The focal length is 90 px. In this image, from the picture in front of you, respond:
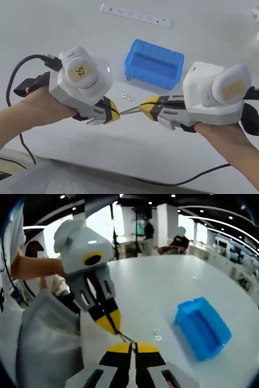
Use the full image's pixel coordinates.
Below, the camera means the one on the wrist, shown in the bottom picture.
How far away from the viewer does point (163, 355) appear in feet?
0.558

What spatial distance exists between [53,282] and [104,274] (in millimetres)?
824

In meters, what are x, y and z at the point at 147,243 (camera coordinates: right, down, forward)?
(0.412, -1.115, 1.938)

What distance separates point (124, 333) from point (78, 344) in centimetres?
14.0

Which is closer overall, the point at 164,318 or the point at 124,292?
the point at 164,318

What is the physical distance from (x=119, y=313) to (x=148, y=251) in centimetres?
219.7

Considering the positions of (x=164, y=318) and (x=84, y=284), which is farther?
(x=164, y=318)

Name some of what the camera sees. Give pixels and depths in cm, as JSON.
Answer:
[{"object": "container", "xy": [202, 326], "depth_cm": 21.0}]

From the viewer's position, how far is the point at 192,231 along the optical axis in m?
3.119

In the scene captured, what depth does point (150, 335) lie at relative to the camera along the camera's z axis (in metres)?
0.218

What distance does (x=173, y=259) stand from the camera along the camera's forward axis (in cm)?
71.4

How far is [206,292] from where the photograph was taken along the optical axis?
0.344 m

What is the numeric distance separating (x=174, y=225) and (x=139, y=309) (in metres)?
4.097

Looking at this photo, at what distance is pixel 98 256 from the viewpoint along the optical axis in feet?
0.372

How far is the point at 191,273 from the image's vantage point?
494mm

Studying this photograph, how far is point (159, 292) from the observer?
361 mm

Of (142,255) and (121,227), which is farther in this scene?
(121,227)

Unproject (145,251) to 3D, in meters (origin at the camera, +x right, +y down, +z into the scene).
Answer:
(0.364, -0.955, 2.064)
